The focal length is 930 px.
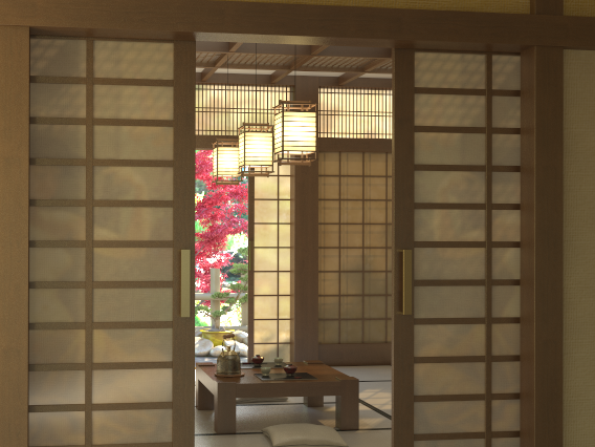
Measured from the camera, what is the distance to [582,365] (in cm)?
449

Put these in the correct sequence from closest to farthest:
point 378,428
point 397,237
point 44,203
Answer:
point 44,203, point 397,237, point 378,428

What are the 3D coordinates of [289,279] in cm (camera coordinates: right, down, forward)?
(-9, 59, 977)

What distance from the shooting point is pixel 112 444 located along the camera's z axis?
4054 millimetres

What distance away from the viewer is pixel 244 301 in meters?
11.6

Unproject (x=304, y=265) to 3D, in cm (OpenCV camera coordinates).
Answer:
(6, 44, 960)

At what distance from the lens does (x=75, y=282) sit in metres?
4.02

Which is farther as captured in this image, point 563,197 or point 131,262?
point 563,197

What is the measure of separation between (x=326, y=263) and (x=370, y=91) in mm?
1868

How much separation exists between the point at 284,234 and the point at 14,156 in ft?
19.9

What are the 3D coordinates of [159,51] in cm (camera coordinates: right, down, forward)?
(-62, -77, 413)

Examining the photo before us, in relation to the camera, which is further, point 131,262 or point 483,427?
point 483,427

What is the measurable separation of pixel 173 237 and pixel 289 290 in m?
5.70

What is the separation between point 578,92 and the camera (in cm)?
450

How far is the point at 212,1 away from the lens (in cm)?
399

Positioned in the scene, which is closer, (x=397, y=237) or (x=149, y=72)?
(x=149, y=72)

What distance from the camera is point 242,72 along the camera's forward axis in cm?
942

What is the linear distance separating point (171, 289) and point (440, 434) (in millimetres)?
1451

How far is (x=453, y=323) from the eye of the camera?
4468mm

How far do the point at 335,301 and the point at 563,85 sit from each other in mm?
5603

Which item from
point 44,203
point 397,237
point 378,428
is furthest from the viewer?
point 378,428

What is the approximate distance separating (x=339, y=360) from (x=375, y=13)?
6037 millimetres

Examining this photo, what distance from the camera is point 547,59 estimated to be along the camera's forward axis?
4.41 m
